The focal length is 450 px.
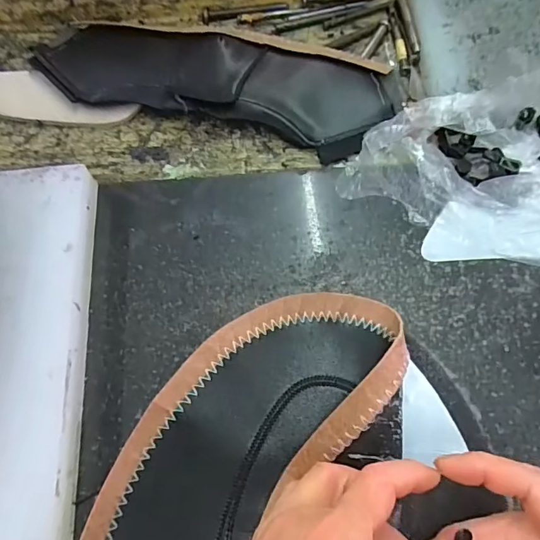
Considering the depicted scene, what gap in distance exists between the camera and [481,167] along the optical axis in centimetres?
32.3

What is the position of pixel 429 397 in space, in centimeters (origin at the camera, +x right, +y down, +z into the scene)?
(9.0, 7.2, 25.3)

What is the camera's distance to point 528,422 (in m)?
0.259

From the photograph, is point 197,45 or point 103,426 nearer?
point 103,426

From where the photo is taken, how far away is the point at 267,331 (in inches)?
10.78

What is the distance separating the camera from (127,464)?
24.5 cm

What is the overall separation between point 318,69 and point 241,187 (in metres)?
0.138

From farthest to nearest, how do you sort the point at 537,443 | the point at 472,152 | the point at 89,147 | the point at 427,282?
the point at 89,147 → the point at 472,152 → the point at 427,282 → the point at 537,443

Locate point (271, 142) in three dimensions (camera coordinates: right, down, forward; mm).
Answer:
(1, -109, 383)

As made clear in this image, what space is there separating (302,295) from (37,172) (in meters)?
0.201

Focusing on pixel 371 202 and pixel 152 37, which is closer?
pixel 371 202

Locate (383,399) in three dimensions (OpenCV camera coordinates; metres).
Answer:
(0.057, 0.065, 0.226)

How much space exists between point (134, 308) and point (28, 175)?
0.120 meters

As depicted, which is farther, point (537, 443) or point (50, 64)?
point (50, 64)

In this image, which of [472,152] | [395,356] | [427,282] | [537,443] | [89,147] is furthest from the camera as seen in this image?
[89,147]

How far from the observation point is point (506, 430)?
25.7 centimetres

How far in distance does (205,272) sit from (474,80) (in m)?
0.265

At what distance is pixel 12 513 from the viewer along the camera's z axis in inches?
8.93

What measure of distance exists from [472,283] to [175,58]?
0.317 metres

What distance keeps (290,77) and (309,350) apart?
0.240 m

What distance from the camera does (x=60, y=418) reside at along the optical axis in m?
0.244

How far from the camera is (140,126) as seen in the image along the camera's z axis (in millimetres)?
396

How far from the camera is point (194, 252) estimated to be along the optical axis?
311 millimetres
